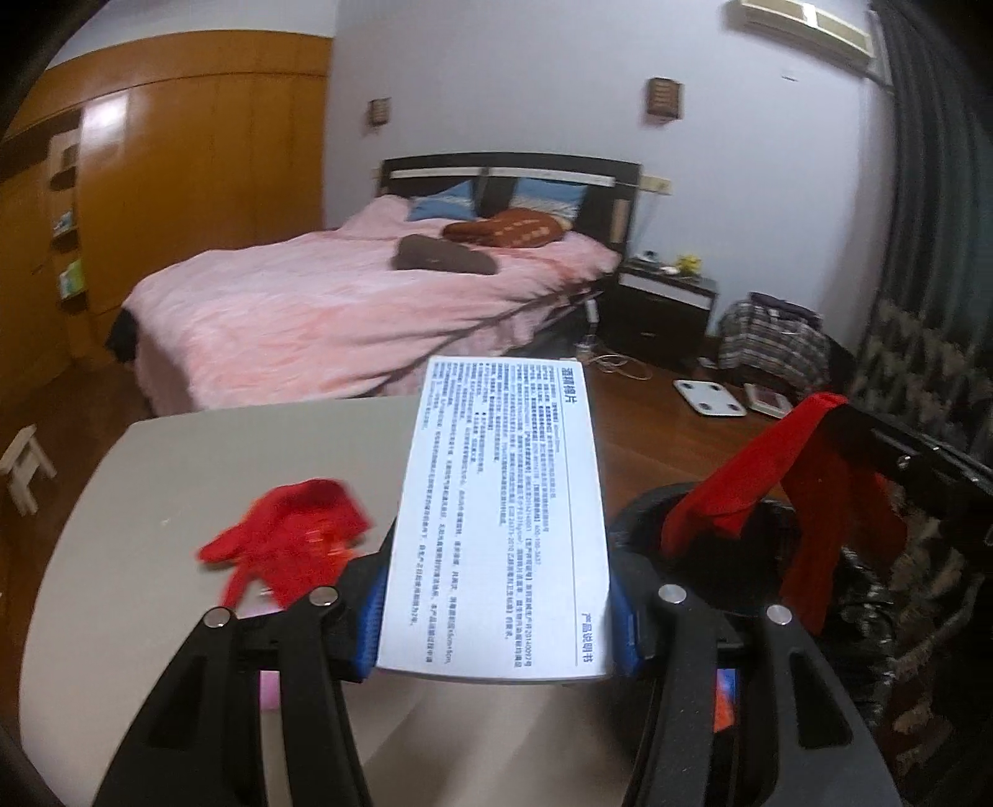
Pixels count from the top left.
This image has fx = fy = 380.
Prompt: Give your best guess for how wide the white printed box at (503, 533) is. (Unit: m) No need to be exact. Reply in plain English.
Response: The breadth of the white printed box at (503, 533) is about 0.05 meters.

Prompt: Find the distance between the bin at (639, 515) and the camera. (Unit: m) No need to be exact. Reply in plain English.
Response: The bin at (639, 515) appears at a camera distance of 0.32 meters.

Prompt: Checking: how far is the white printed box at (503, 533) from my camera right now? (Unit: m) No need to be exact. Reply in plain English.
Response: The camera is separated from the white printed box at (503, 533) by 0.09 meters.

